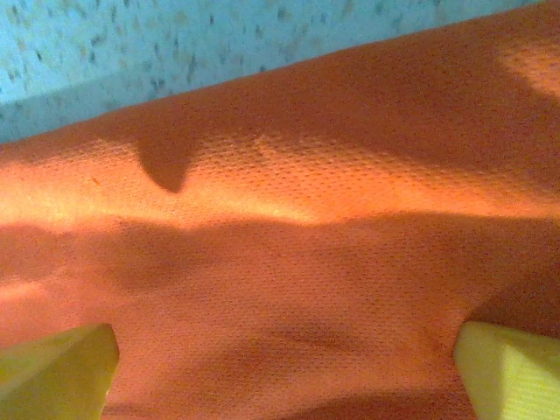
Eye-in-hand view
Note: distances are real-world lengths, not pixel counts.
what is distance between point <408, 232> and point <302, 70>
4.7 cm
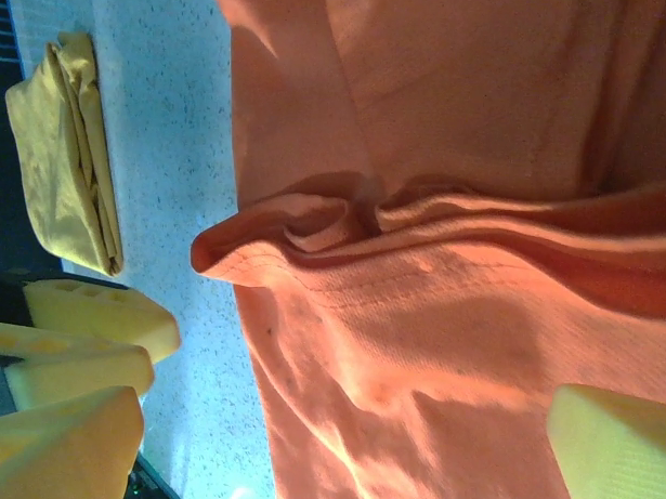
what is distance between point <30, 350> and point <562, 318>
15.0 cm
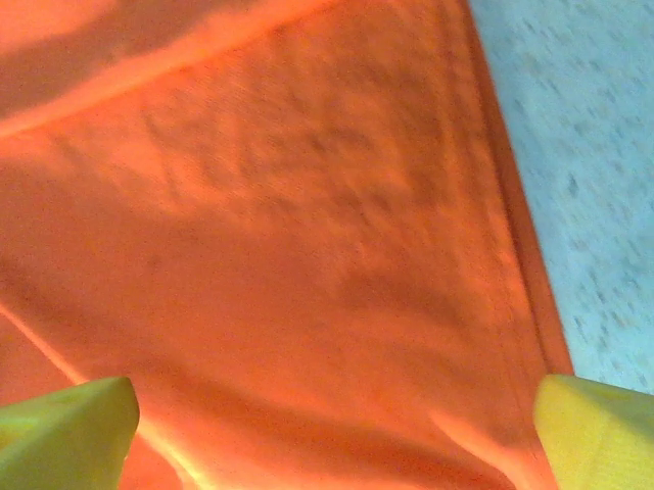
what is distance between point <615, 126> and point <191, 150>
19.6 cm
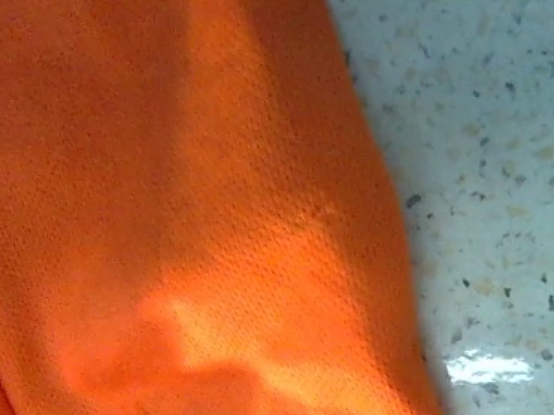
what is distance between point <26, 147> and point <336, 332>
8.4 cm
